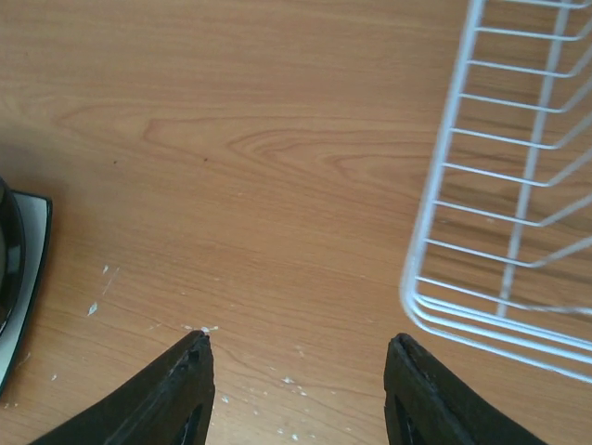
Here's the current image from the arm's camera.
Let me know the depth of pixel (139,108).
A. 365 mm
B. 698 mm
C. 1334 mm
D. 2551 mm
A.

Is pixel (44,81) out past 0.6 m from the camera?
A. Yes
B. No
B.

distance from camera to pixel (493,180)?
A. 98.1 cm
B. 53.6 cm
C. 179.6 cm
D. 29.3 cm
D.

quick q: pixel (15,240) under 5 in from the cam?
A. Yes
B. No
B.

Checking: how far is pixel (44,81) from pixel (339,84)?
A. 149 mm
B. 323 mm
B.

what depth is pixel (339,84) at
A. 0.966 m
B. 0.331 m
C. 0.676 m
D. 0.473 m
B.

